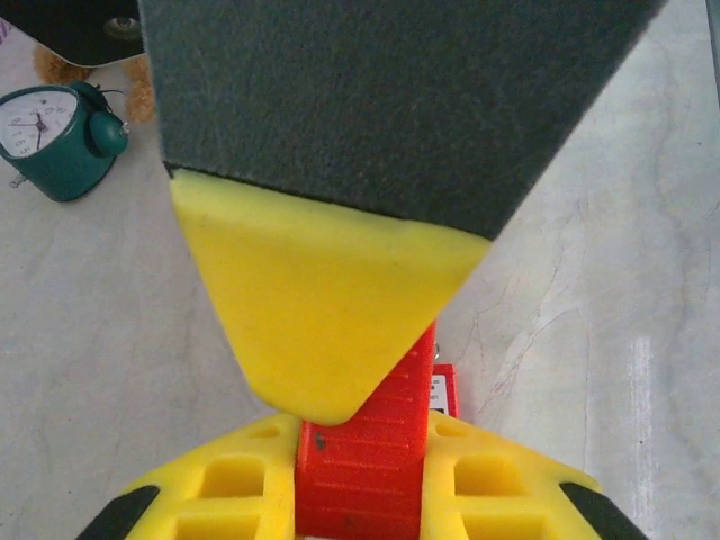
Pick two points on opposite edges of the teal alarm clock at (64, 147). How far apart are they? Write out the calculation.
Physical span: about 9.6 cm
Endpoints: (57, 85), (71, 201)
Span in pixels = sqrt((71 - 57)^2 + (201 - 85)^2) = 117 px
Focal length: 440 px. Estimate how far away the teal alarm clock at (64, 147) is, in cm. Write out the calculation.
Distance from the camera = focal length * physical span / span in pixels = 440 * 9.6 / 117 = 36.1 cm
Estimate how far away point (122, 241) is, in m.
0.360
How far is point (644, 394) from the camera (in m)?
0.261
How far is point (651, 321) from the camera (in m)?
0.277
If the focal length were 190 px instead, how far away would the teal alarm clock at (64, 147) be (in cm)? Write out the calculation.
Distance from the camera = focal length * physical span / span in pixels = 190 * 9.6 / 117 = 15.6 cm
